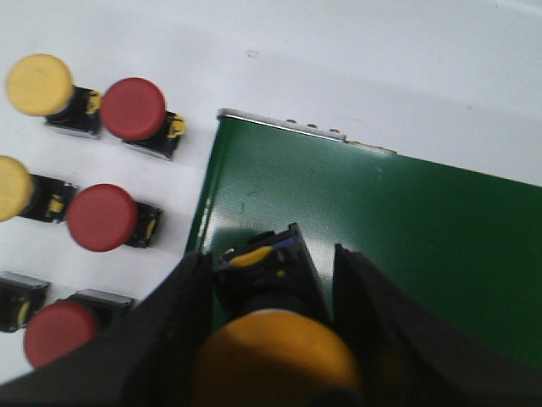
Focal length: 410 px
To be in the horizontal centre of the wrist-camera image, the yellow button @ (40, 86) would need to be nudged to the right.
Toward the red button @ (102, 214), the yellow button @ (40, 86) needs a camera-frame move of 4.0 centimeters right, 7.3 centimeters down and 1.0 centimeters back.
